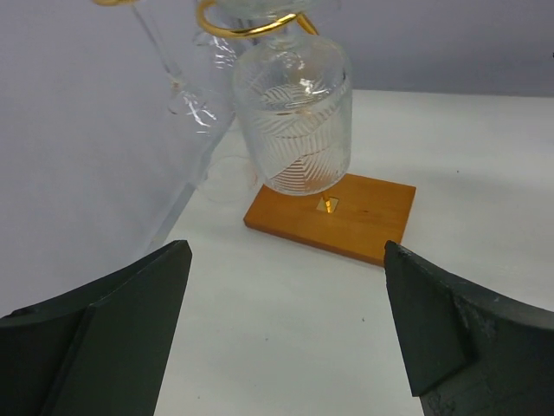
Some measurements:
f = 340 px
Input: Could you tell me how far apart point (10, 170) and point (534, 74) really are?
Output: It comes to 76.0 cm.
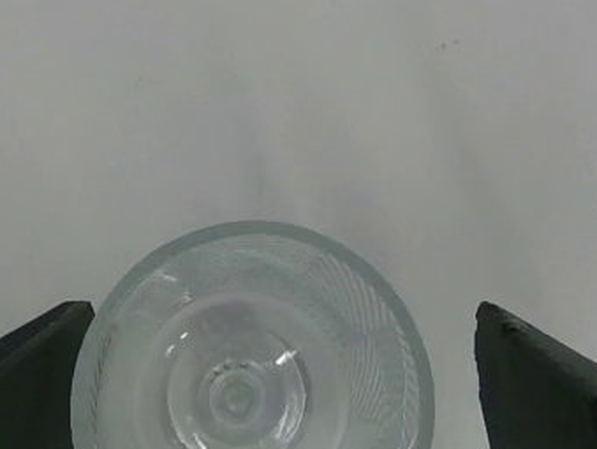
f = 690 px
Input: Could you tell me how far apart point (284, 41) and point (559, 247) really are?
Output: It comes to 13.2 cm.
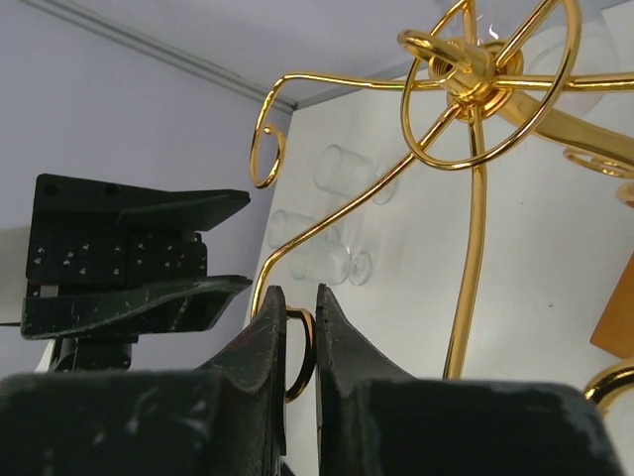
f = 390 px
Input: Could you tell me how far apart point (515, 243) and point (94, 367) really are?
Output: It comes to 42.9 cm.
